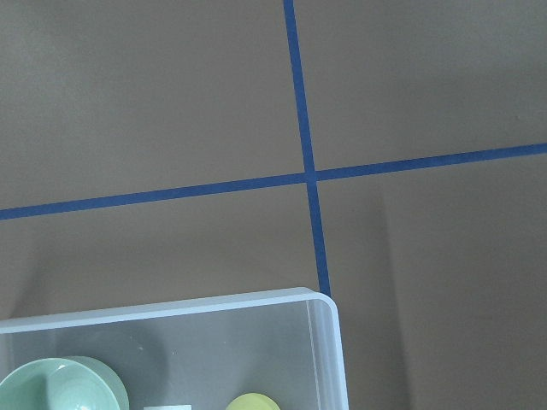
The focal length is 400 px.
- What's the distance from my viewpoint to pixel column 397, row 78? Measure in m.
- The depth is 0.390 metres.
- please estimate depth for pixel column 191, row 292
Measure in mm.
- That's 383 millimetres.
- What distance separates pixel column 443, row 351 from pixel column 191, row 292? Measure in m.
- 0.244 metres or so.
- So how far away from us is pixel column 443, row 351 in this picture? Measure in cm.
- I'd estimate 37.3 centimetres.
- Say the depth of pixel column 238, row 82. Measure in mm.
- Roughly 395 millimetres from the viewpoint.
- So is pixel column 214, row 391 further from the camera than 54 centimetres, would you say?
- no
